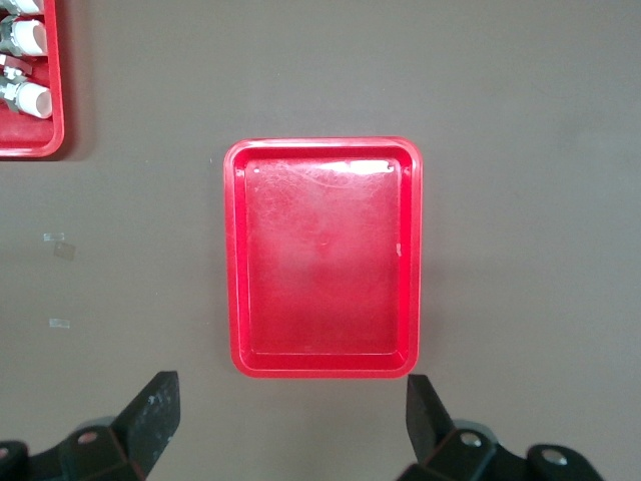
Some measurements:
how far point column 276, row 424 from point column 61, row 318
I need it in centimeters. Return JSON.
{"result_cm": 36.5}
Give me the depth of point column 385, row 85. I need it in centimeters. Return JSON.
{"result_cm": 52.9}
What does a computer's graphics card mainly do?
It renders images for the display.
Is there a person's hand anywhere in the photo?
No, none is visible.
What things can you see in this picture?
Two red trays, some white cylindrical parts in one of them, a few bits of tape and two black gripper fingers on a greyish surface.
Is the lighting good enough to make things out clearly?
Yes, the scene is evenly lit, with a bright reflection near the top of the middle tray.
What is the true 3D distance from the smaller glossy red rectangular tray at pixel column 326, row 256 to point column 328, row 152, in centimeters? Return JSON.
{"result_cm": 14.4}
